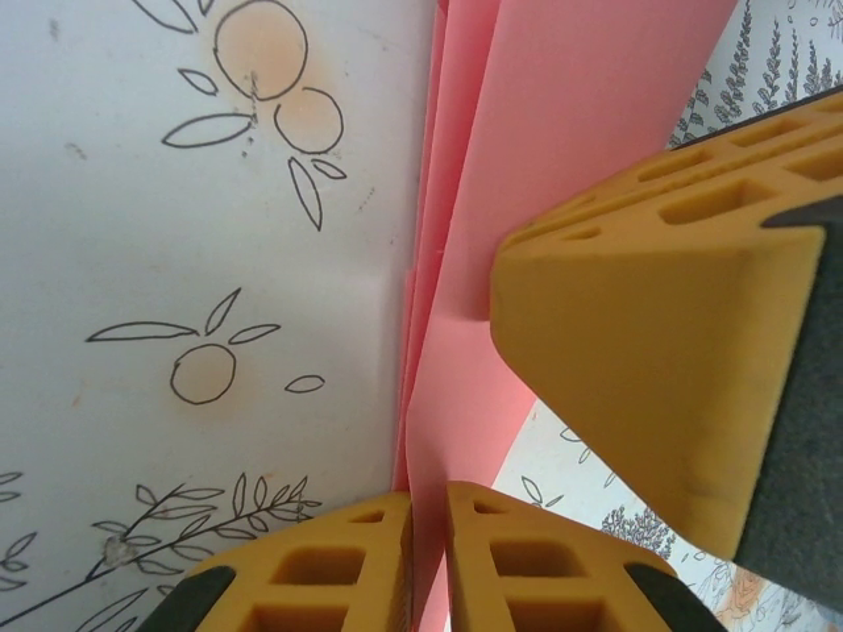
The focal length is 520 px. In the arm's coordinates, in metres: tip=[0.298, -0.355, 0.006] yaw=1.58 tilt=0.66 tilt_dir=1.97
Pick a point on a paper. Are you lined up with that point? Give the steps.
Paper: pixel (557, 102)
Where the gripper would land if lowered straight down: (426, 509)
Error right in the picture ≈ 0.026 m
Error up in the picture ≈ 0.071 m
Picture right, in the arm's axes = (cos(yaw), sin(yaw)) = (cos(1.58), sin(1.58)) = (-0.009, 1.000)
Picture up, in the arm's axes = (-sin(yaw), cos(yaw)) = (-1.000, -0.009)
Move = error right × picture right + error up × picture up = 0.026 × (-0.009, 1.000) + 0.071 × (-1.000, -0.009) = (-0.071, 0.025) m
New position = tip + move = (0.298, -0.355) + (-0.071, 0.025) = (0.227, -0.330) m
Length of the move = √((-0.071)² + 0.025²) = 0.075 m
Lined up (within 0.02 m)? 0.075 ≥ 0.02, so no
